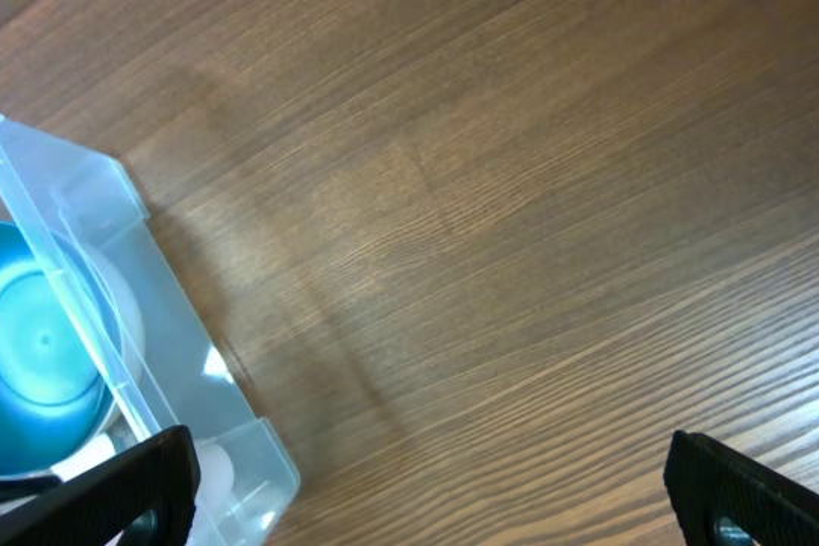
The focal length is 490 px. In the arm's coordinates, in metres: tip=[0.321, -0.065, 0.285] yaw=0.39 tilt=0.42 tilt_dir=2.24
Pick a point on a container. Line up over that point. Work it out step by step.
Container: at (43, 182)
Spot straight below the gripper: (494, 308)
Error right in the image ≈ -0.291 m
Error up in the image ≈ 0.088 m
Image right, in the arm's axes = (cos(yaw), sin(yaw)) = (cos(0.39), sin(0.39)) = (0.925, 0.380)
Image up, in the arm's axes = (-sin(yaw), cos(yaw)) = (-0.380, 0.925)
Move = error right × image right + error up × image up = -0.291 × (0.925, 0.380) + 0.088 × (-0.380, 0.925) = (-0.303, -0.029) m
Goal = tip + move = (0.321, -0.065) + (-0.303, -0.029) = (0.018, -0.094) m
Distance to move = √((-0.303)² + (-0.029)²) = 0.304 m
Lined up before the move (within 0.02 m)? 0.304 ≥ 0.02, so no
